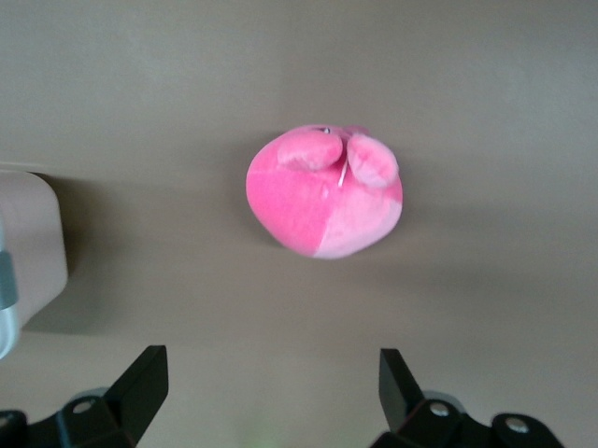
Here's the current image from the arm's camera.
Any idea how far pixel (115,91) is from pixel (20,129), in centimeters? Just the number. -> 14.8
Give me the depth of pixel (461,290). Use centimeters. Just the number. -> 53.5
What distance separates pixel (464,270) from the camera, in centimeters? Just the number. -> 52.6
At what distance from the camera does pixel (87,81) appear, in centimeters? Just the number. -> 47.0
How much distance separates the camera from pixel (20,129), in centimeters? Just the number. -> 49.0
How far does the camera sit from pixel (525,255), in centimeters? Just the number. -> 51.6
